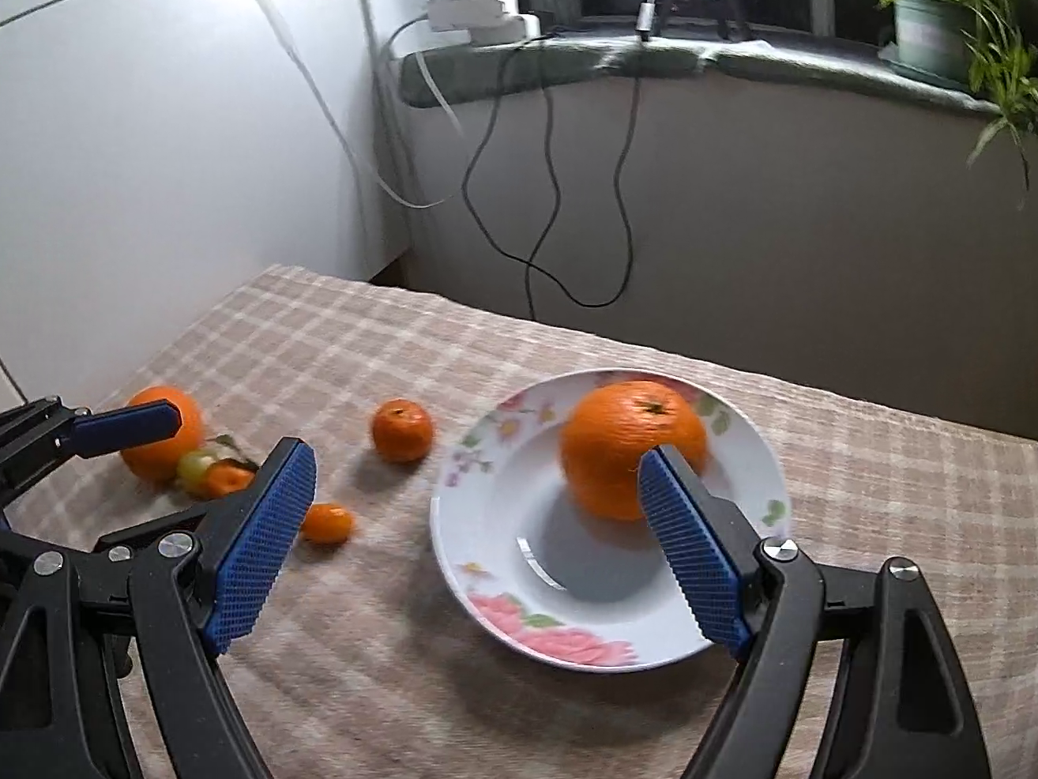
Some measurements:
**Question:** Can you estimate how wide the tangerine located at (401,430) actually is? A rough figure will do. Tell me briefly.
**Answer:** roughly 0.04 m

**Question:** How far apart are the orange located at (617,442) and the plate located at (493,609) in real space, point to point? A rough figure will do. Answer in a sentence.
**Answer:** The distance is about 0.09 m.

